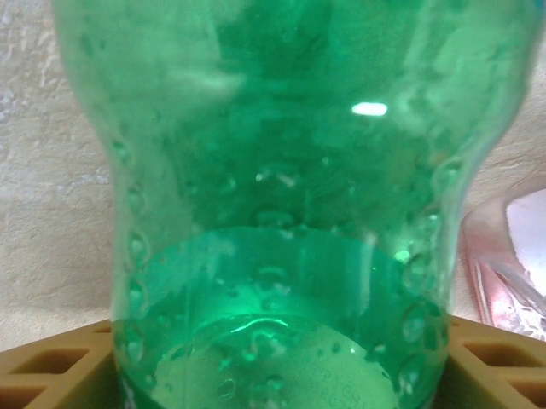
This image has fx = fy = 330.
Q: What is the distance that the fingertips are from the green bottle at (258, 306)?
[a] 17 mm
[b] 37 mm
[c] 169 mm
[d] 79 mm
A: [b]
